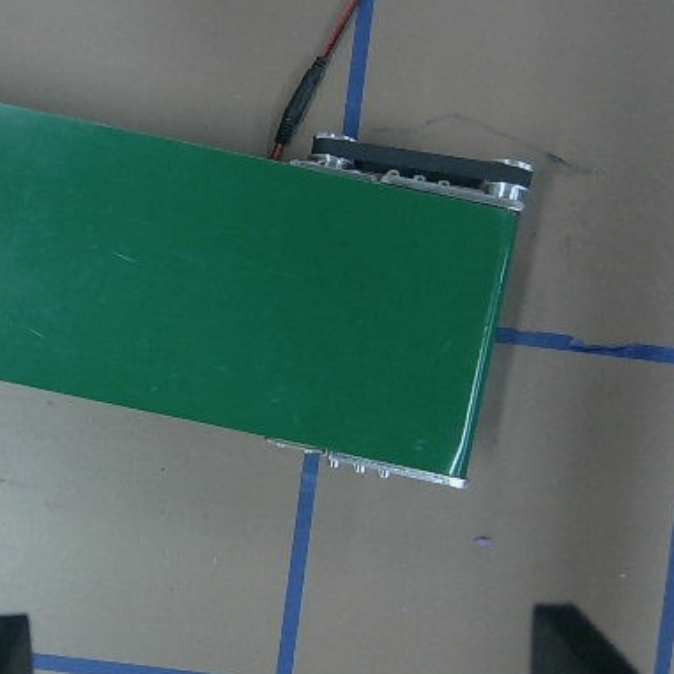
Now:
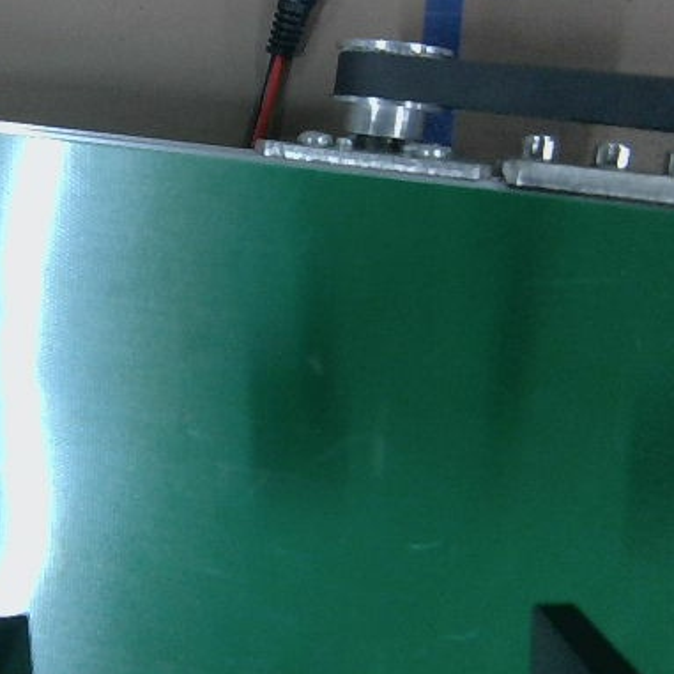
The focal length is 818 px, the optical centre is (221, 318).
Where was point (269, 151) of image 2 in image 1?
[296, 163]
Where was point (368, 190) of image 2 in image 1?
[334, 180]
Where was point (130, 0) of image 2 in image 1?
[211, 111]
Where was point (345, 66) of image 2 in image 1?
[316, 143]
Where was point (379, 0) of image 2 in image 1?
[323, 126]
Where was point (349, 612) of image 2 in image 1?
[315, 358]
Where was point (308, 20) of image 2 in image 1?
[293, 129]
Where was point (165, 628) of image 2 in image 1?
[232, 369]
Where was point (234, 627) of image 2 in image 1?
[264, 367]
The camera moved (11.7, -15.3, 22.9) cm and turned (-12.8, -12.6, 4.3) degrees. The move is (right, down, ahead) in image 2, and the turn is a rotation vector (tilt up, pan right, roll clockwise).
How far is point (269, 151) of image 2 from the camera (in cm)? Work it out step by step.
In image 1: (296, 163)
Lens distortion: small
Corrected for the turn = (296, 163) rotated by (12.8, 12.6, -4.3) degrees = (477, -65)
Disparity in y = -65 - 151 = -216 px
Pixels from centre = -65 - 318 = -383 px
Depth = (focal length * move down - pixels from centre * move ahead) / disparity = (818 * (-15.3) - (-383) * 22.9) / (-216) = (-12515.4 - (-8770.7)) / (-216) = -3744.7 / (-216) = 17.3 cm
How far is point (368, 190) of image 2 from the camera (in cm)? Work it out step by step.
In image 1: (334, 180)
Lens distortion: small
Corrected for the turn = (334, 180) rotated by (12.8, 12.6, -4.3) degrees = (522, -51)
Disparity in y = -51 - 190 = -241 px
Pixels from centre = -51 - 318 = -369 px
Depth = (focal length * move down - pixels from centre * move ahead) / disparity = (818 * (-15.3) - (-369) * 22.9) / (-241) = (-12515.4 - (-8450.1)) / (-241) = -4065.3 / (-241) = 16.9 cm
